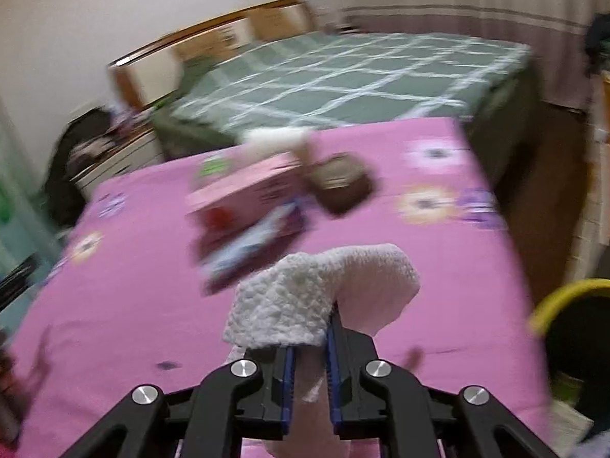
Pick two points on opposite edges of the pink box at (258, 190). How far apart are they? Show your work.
True size ≈ 12.1 cm
Edge pixels: (197, 220), (300, 170)
Size in pixels = sqrt((300 - 197)^2 + (220 - 170)^2) = 114 px
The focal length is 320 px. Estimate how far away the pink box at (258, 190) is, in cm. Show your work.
Depth = focal length * true size / size in pixels = 320 * 12.1 / 114 = 34.0 cm
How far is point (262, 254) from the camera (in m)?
0.306
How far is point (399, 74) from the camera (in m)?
1.181
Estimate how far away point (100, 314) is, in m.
0.294
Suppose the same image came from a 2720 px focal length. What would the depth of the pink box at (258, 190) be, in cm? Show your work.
Depth = focal length * true size / size in pixels = 2720 * 12.1 / 114 = 288.7 cm
